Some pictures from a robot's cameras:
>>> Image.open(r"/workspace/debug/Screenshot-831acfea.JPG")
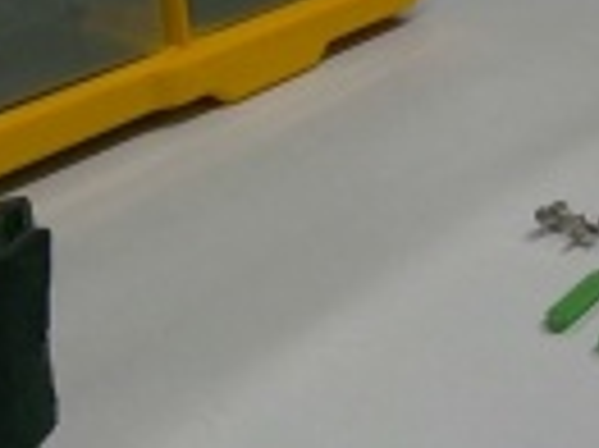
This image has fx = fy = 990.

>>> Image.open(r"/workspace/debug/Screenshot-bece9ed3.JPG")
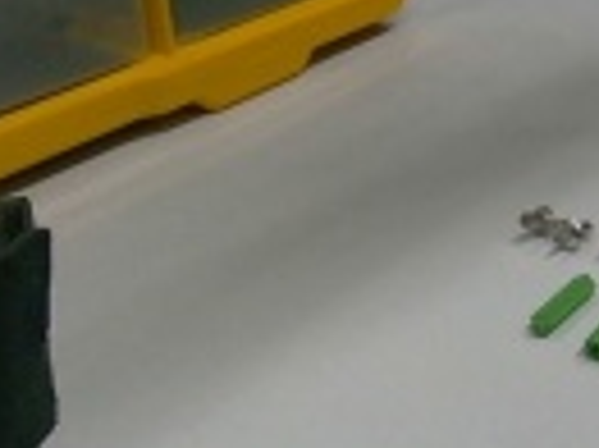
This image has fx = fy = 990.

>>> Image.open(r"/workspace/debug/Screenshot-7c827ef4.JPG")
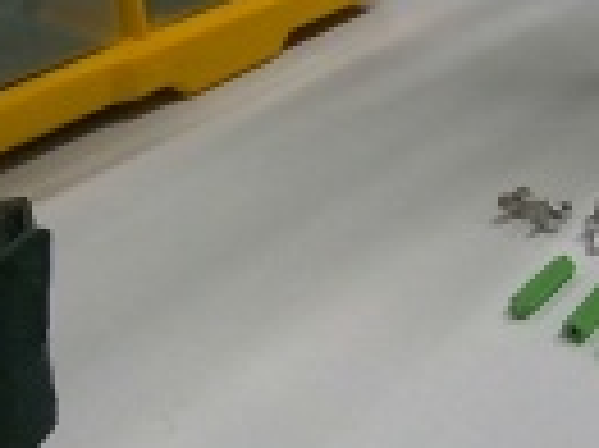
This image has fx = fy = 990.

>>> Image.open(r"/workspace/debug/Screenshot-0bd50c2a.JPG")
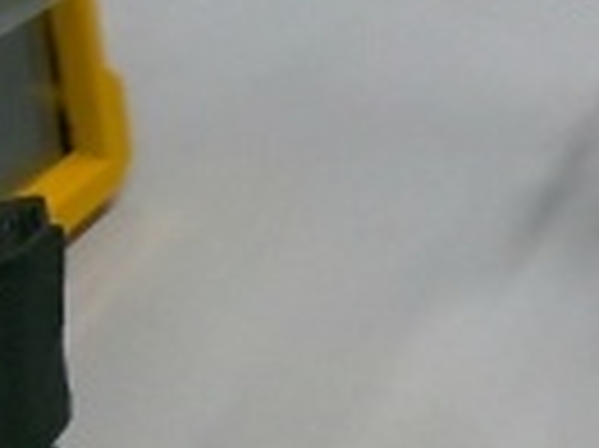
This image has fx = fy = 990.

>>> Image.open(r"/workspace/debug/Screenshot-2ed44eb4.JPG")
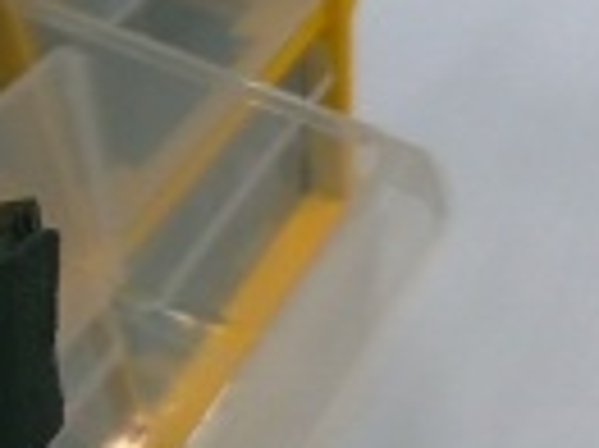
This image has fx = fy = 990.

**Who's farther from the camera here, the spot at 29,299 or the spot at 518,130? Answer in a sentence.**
Of the spot at 29,299 and the spot at 518,130, the more distant from the viewpoint is the spot at 518,130.

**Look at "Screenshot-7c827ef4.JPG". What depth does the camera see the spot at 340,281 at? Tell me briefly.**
The depth of the spot at 340,281 is 272 mm.

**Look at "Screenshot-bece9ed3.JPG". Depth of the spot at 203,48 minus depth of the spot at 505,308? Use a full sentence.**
The depth of the spot at 203,48 minus the depth of the spot at 505,308 comes out to 118 mm.

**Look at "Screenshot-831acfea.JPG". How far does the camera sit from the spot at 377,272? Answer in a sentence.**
The spot at 377,272 appears at a camera distance of 280 mm.

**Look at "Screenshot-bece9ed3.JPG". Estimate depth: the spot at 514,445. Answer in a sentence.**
As far as I can tell, the spot at 514,445 is 219 mm from the camera.

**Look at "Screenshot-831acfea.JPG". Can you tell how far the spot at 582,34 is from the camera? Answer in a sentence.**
As far as I can tell, the spot at 582,34 is 434 mm from the camera.

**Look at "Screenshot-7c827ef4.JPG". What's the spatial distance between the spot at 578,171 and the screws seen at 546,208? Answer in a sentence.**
The distance from the spot at 578,171 to the screws seen at 546,208 is 27 mm.

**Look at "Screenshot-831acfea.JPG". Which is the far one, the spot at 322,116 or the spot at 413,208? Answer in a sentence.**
Checking the spot at 322,116 against the spot at 413,208, the farther from the camera turns out to be the spot at 322,116.

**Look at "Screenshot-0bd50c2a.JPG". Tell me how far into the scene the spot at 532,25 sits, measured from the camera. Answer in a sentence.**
The camera sees the spot at 532,25 at a depth of 521 mm.

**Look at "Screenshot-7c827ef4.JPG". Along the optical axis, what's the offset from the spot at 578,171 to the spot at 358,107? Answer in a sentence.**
Subtracting the depth of the spot at 578,171 from that of the spot at 358,107 gives 54 mm.

